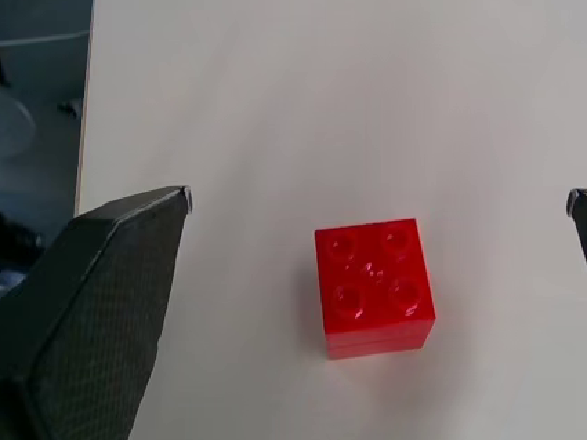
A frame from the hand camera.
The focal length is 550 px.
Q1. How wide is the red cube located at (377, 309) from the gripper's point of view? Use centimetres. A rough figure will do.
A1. About 3 centimetres.

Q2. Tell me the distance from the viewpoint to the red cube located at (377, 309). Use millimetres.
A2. 147 millimetres.

